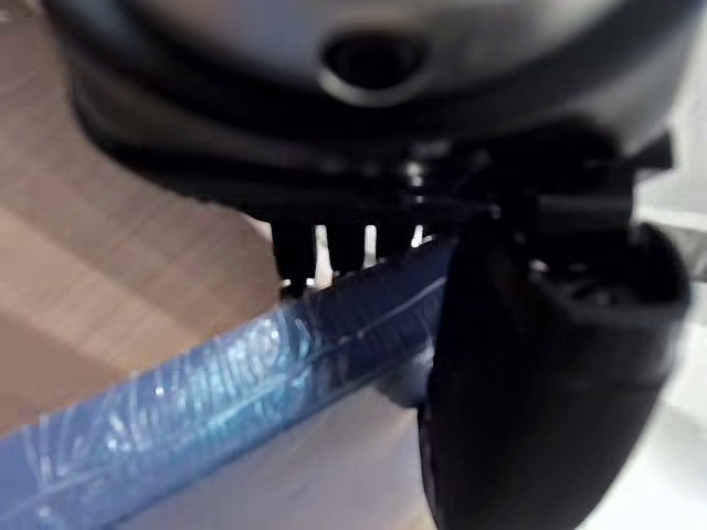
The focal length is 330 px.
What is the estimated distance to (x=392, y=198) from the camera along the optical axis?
0.182 ft

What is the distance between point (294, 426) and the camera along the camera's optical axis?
75 millimetres

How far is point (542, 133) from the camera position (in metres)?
0.046

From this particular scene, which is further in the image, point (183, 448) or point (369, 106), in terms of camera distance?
point (183, 448)

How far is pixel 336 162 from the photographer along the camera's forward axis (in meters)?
0.050

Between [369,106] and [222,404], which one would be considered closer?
[369,106]

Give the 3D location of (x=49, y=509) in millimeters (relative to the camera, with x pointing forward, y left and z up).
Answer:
(61, 61, -42)

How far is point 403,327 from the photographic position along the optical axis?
0.275 ft

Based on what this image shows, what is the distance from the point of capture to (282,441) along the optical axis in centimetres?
7.6

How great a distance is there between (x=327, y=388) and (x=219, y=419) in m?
0.024

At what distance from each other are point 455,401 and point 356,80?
5.7cm

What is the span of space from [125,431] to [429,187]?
7.6 centimetres

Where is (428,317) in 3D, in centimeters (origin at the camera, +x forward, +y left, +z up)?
(8.5, -1.5, -0.8)

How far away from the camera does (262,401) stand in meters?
0.074

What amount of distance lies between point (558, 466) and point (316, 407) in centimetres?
4.8

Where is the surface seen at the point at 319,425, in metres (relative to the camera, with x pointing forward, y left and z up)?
(0.080, 0.012, -0.034)

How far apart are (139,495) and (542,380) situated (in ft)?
0.254

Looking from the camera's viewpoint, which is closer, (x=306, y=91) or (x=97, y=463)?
(x=306, y=91)

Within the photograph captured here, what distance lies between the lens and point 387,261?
9.2 cm

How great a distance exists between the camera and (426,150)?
4.7 cm

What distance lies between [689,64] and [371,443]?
0.111 meters
